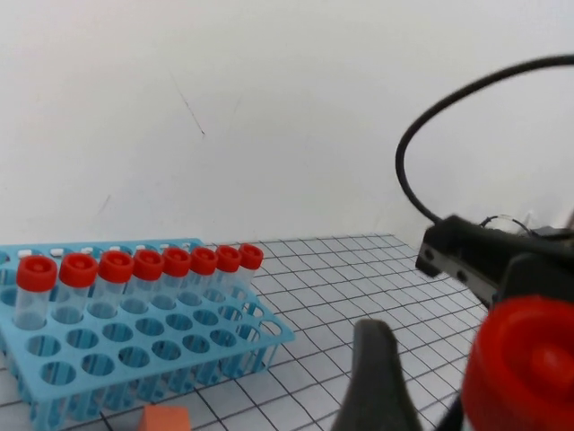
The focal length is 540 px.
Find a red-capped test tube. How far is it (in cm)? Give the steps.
Pixel: (37, 274)
Endpoints: (26, 328), (40, 256)
Size in the image = √((40 − 26)² + (328 − 256)²) = 73 px
Physical size ≈ 6.5 cm
Depth = focal length × physical size / size in the image = 540 × 6.5 / 73 = 48.1 cm
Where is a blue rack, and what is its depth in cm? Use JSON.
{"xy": [81, 368], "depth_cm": 45.1}
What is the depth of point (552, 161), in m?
1.40
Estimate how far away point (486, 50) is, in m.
0.98
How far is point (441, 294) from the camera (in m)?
1.03
